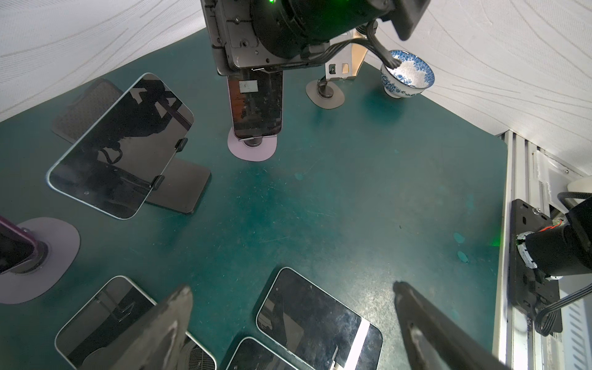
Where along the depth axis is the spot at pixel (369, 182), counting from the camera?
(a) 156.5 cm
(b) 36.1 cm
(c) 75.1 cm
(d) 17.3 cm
b
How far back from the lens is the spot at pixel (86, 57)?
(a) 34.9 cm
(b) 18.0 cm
a
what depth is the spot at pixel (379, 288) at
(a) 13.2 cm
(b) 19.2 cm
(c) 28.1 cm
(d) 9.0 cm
c
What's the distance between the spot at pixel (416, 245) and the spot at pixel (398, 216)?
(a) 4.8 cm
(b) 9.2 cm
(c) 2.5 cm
a
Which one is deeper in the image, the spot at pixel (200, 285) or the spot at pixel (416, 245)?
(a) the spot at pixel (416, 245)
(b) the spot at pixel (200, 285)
a
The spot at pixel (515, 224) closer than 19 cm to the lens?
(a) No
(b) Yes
a
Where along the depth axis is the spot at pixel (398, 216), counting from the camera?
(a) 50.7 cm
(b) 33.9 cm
b
